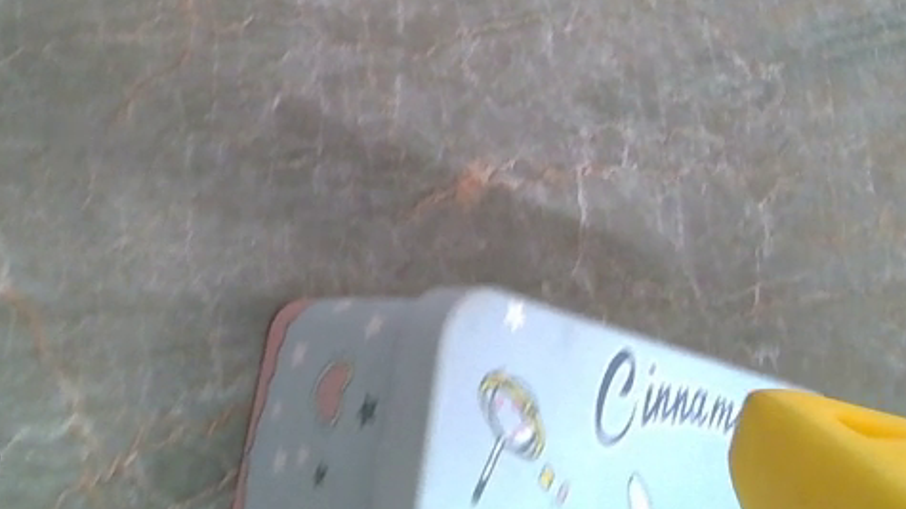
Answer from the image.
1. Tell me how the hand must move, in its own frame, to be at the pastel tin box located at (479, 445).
right by 2.5 centimetres, then down by 4.8 centimetres, then forward by 4.1 centimetres
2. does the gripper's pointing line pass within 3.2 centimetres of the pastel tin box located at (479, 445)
no
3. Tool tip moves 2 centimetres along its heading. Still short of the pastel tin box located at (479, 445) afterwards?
yes
